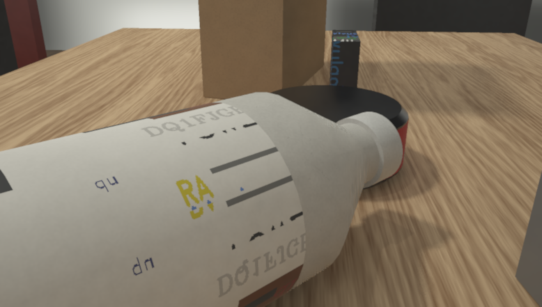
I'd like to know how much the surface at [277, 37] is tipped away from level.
approx. 90°
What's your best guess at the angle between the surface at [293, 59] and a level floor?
approx. 90°
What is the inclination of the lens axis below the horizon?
approx. 23°
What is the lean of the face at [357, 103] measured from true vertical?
approx. 90°
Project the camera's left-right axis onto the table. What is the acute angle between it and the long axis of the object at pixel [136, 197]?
approx. 42°
